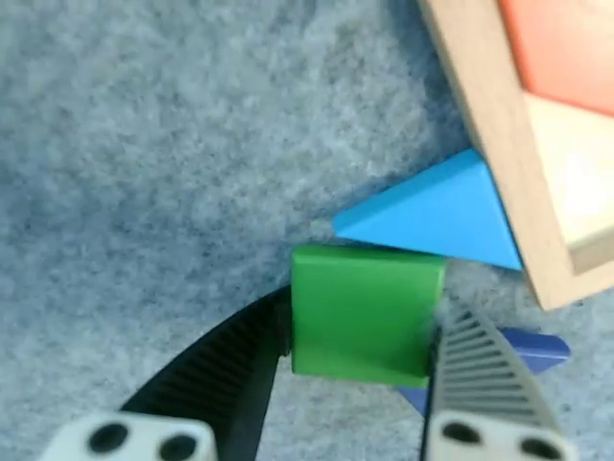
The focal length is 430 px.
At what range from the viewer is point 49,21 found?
0.076 m

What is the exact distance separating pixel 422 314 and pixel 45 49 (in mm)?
96

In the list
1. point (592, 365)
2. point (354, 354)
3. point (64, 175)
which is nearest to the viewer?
point (64, 175)

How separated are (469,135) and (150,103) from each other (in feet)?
0.214

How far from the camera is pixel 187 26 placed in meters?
0.078

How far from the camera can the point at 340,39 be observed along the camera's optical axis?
8.0cm

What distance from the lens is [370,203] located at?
3.86 inches

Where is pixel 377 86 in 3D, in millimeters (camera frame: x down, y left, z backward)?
(-28, -14, -86)

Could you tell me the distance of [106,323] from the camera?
121mm

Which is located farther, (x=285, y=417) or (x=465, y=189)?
(x=285, y=417)

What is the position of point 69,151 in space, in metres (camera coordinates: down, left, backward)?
(-0.017, 0.049, -0.091)

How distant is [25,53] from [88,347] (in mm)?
83

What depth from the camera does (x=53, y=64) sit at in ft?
0.264

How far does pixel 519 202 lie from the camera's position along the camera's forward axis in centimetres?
9.5

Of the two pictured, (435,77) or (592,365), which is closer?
(435,77)

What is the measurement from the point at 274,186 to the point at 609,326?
0.112 metres

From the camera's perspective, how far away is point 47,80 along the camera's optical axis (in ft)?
0.269
